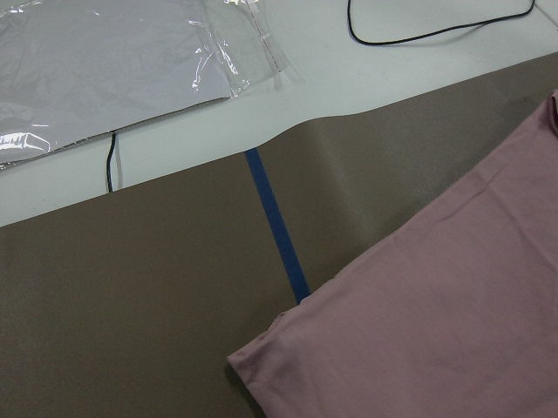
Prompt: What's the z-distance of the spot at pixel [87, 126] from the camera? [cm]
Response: It's about 48.3 centimetres away.

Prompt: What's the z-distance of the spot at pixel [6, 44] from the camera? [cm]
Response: It's about 57.0 centimetres away.

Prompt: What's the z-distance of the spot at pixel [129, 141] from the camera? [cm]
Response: It's about 46.9 centimetres away.

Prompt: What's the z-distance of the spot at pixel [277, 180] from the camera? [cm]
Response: It's about 30.0 centimetres away.

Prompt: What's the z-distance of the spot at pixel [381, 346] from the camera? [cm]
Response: It's about 24.0 centimetres away.

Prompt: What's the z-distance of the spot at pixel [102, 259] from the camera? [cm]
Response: It's about 28.6 centimetres away.

